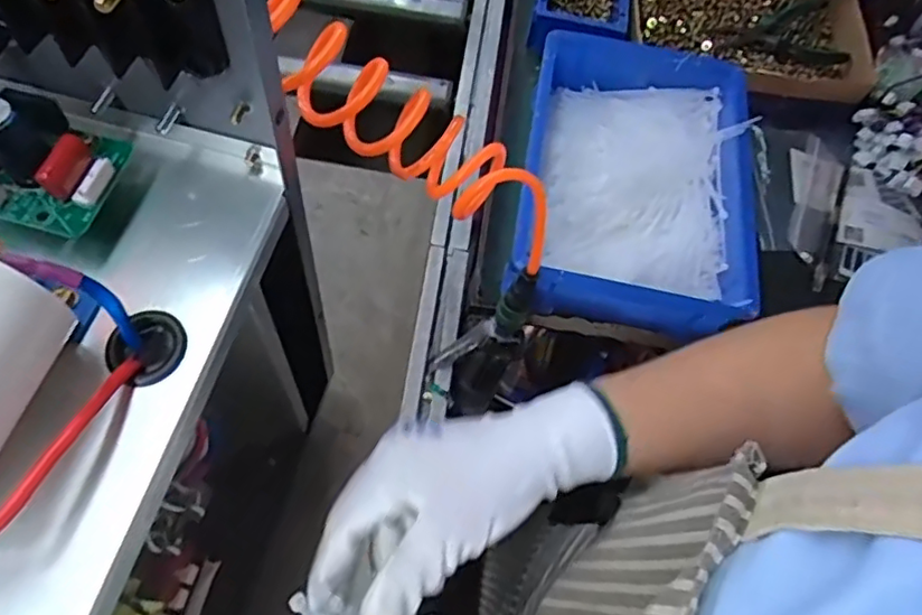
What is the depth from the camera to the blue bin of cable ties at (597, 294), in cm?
63.3
